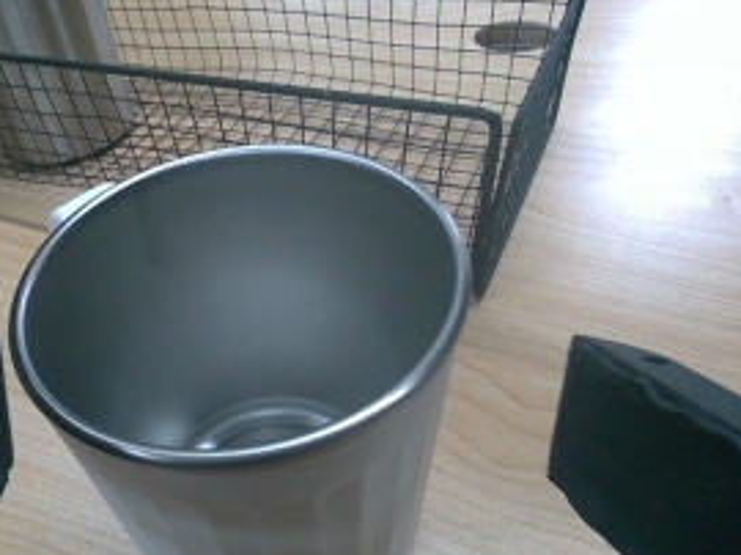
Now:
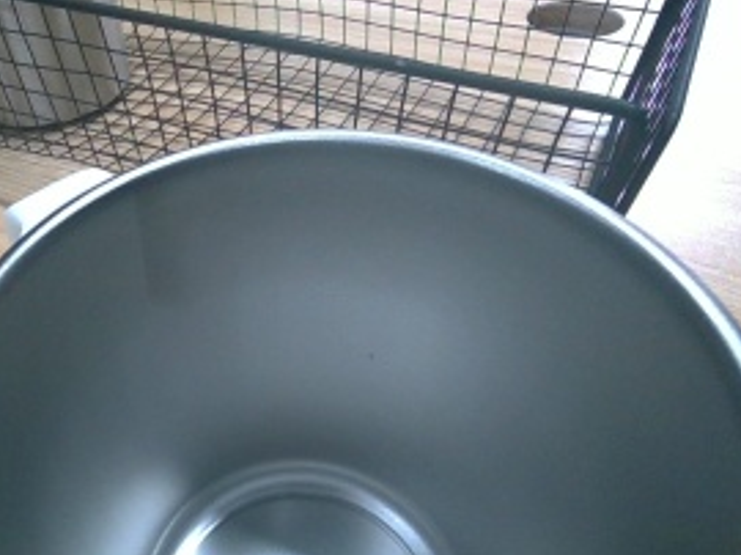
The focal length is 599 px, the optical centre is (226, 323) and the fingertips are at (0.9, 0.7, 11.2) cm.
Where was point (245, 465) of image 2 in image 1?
[229, 404]
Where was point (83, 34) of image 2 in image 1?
[93, 87]
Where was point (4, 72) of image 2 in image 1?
[30, 121]
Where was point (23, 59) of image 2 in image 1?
[45, 109]
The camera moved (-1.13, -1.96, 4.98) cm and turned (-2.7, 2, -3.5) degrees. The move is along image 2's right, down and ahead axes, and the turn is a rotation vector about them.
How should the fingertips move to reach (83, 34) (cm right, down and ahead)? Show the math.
Match in image 1: (93, 87)
Lens distortion: small
Corrected for the turn = (93, 87) rotated by (2.7, -2, 3.5) degrees = (84, 43)
Disparity in y = 43 - 34 = 9 px, too small to triangulate
Estimated depth ≈ 28.5 cm
Right of the camera ≈ -6.9 cm
Down from the camera ≈ -13.9 cm
Offset = (right, down, depth) - fingertips = (-6.9, -13.9, 28.5) - (0.9, 0.7, 11.2) = (-7.8, -14.6, 17.3) cm
Between the fingers? no
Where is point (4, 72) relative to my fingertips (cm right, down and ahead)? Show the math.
Match in image 1: (30, 121)
Lens distortion: small
Corrected for the turn = (30, 121) rotated by (2.7, -2, 3.5) degrees = (17, 74)
Disparity in x = 17 - 4 = 13 px
Pixels from centre = 17 - 226 = -209 px
Depth = (focal length · move right - pixels from centre · move ahead) / disparity = (599 · (-1.13) - (-209) · 4.98) / 13 = (-676.87 - (-1040.82)) / 13 = 363.95 / 13 = 28.0 cm
Right of the camera ≈ -10.5 cm
Down from the camera ≈ -11.8 cm
Offset = (right, down, depth) - fingertips = (-10.5, -11.8, 28.0) - (0.9, 0.7, 11.2) = (-11.4, -12.5, 16.8) cm
Between the fingers? no
